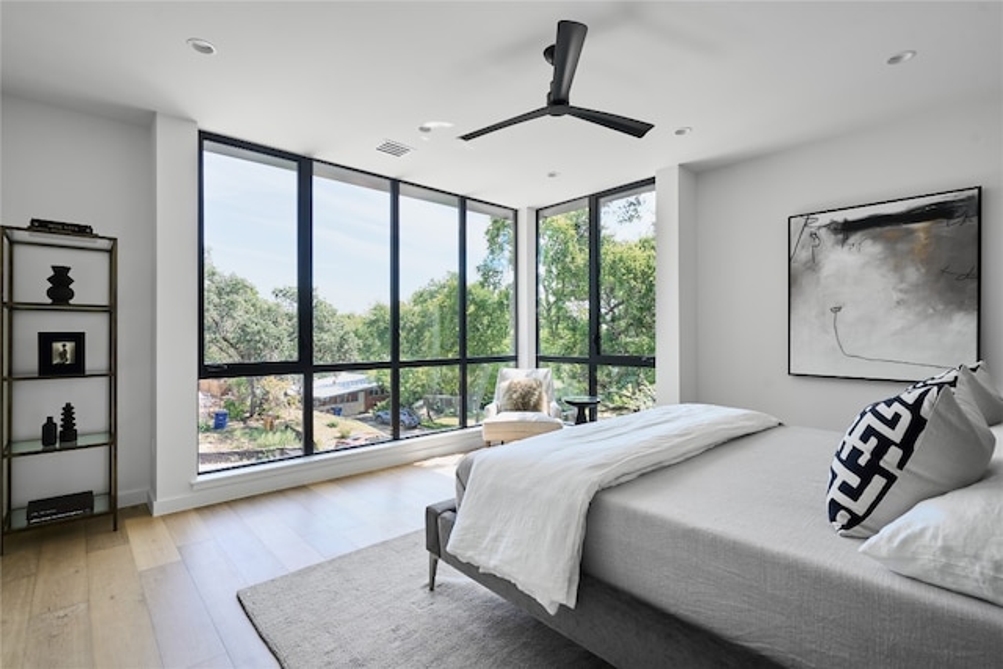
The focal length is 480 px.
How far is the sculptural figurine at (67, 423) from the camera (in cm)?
298.8
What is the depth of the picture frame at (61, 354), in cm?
300.6
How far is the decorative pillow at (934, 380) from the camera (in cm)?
159.4
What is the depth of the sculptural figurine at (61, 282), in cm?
293.6
